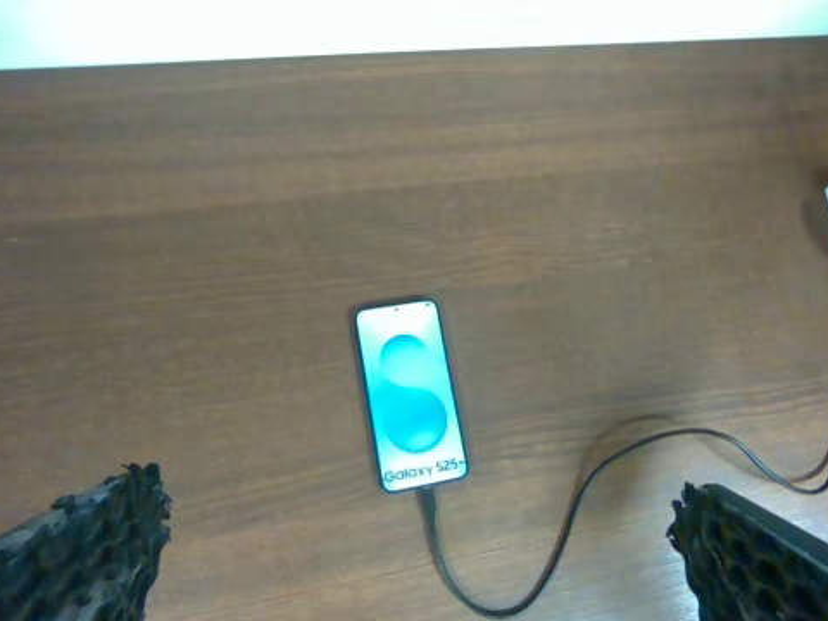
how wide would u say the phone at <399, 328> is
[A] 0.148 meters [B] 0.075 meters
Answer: B
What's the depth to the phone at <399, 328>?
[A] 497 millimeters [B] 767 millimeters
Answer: A
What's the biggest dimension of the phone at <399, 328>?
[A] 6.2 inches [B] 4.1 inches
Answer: A
